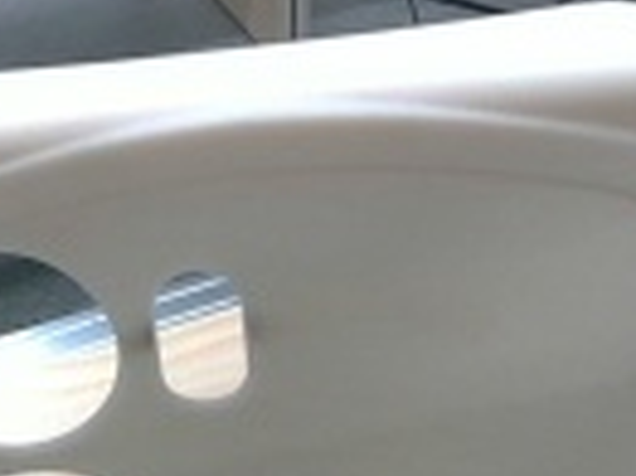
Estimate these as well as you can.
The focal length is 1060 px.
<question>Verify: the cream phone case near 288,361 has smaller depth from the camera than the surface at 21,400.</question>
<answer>Yes</answer>
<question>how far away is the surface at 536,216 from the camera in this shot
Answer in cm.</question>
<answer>The camera is separated from the surface at 536,216 by 8.1 cm.</answer>
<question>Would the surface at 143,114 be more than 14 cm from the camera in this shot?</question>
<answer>No</answer>
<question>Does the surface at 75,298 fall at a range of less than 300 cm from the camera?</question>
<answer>Yes</answer>
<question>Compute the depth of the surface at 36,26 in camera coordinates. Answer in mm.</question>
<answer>In camera coordinates, the surface at 36,26 has a depth of 1949 mm.</answer>
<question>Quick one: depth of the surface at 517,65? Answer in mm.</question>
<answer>From the viewpoint of this photo, the surface at 517,65 is 78 mm away.</answer>
